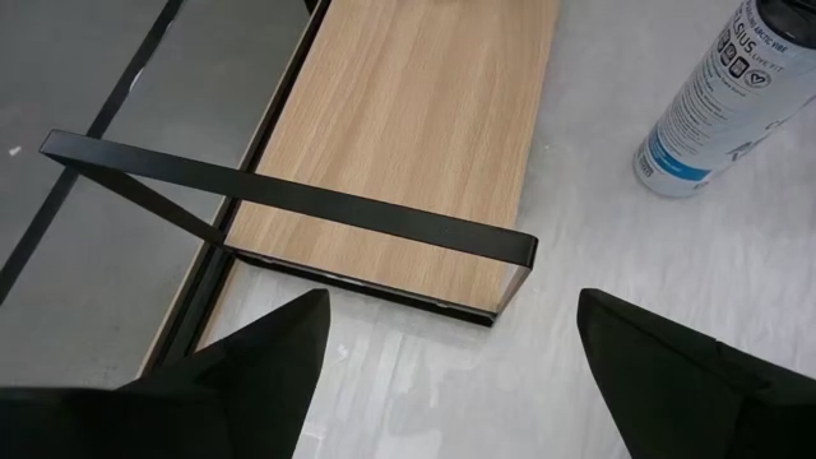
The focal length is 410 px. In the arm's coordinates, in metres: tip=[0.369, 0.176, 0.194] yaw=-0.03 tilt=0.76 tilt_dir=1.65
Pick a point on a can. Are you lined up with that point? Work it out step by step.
Can: at (749, 87)
Where the gripper would land, going straight down: (458, 369)
Gap right in the picture ≈ 0.154 m
Gap up in the picture ≈ 0.123 m
Picture right, in the arm's axes = (cos(yaw), sin(yaw)) = (cos(-0.03), sin(-0.03)) = (1.000, -0.030)
Picture up, in the arm's axes = (-sin(yaw), cos(yaw)) = (0.030, 1.000)
Move = gap right × picture right + gap up × picture up = 0.154 × (1.000, -0.030) + 0.123 × (0.030, 1.000) = (0.158, 0.118) m
New position = tip + move = (0.369, 0.176) + (0.158, 0.118) = (0.527, 0.294) m
Distance to move = √(0.158² + 0.118²) = 0.197 m
Lined up (within 0.02 m)? 0.197 ≥ 0.02, so no
